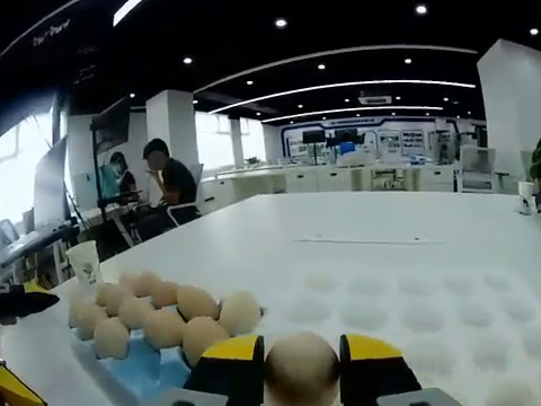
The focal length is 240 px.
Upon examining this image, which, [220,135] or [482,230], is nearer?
[482,230]

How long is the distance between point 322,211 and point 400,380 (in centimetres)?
64.2

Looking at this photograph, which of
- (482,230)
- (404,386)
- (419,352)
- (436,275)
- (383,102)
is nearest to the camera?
(404,386)

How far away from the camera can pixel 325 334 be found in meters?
0.163

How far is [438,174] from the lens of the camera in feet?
6.809

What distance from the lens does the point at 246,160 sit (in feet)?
19.149

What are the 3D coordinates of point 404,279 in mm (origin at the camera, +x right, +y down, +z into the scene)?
(146, 82, 222)

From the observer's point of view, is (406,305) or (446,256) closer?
(406,305)

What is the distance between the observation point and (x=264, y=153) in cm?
605.2

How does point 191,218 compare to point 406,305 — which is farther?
point 191,218

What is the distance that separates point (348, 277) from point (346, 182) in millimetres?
2430

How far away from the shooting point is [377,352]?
0.077 meters

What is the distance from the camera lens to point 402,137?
5148 millimetres

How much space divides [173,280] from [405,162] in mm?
2959

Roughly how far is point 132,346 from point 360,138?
225.34 inches

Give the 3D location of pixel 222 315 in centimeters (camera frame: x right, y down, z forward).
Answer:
(-4.6, 10.0, 19.7)

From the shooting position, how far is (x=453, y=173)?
200.0 cm

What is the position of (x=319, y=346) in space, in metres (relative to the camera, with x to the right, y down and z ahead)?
(0.021, 0.065, 0.091)

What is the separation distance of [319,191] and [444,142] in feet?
6.190

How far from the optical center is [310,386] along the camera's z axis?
0.078 m

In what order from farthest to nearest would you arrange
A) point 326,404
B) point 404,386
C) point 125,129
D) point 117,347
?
point 125,129 → point 117,347 → point 326,404 → point 404,386

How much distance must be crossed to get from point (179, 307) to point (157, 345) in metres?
0.053

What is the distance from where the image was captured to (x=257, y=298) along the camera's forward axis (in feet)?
0.936
